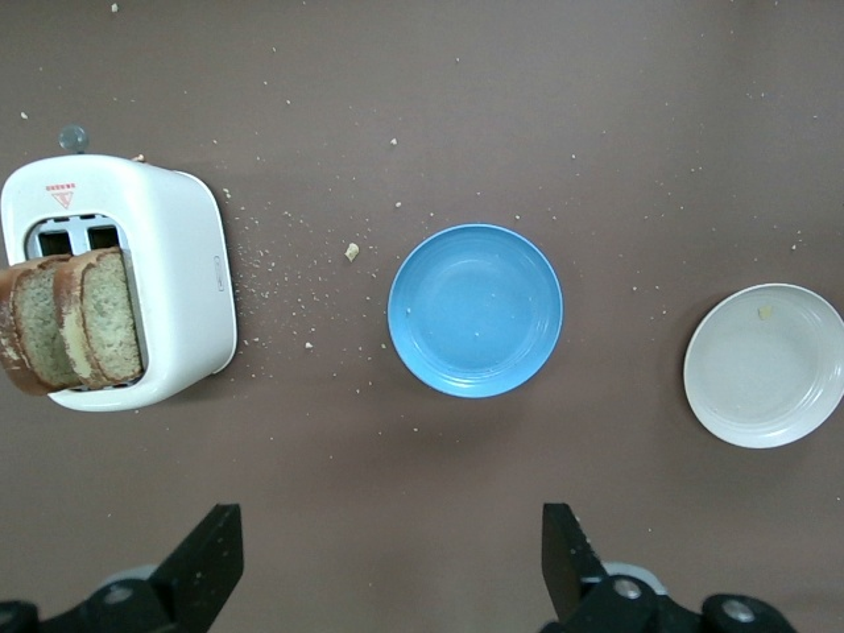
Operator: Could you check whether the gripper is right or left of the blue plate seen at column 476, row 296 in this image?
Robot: left
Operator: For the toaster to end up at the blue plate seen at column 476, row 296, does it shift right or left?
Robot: right
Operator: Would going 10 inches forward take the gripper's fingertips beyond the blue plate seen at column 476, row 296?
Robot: No
